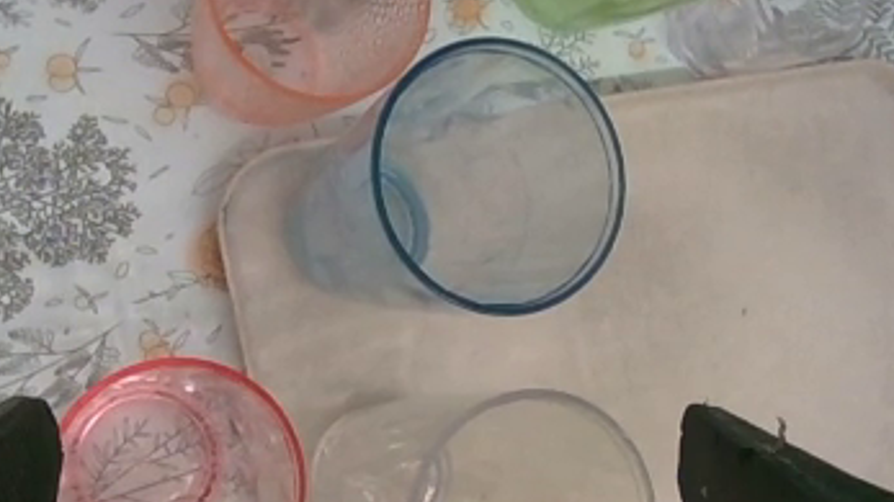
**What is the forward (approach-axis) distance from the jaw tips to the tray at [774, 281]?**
9.8 in

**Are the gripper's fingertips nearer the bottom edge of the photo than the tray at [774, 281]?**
yes

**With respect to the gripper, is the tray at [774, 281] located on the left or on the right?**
right

